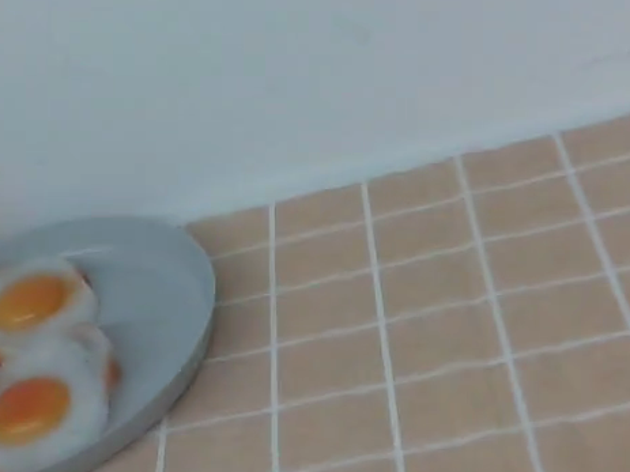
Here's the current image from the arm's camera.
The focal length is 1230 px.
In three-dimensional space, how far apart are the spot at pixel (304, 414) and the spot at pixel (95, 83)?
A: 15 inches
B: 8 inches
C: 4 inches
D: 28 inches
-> B: 8 inches
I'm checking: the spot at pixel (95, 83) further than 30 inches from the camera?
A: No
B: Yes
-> A: No
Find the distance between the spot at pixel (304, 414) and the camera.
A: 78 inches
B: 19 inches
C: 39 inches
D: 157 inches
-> B: 19 inches
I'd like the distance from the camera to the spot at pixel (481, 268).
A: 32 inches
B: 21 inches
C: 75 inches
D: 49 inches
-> B: 21 inches
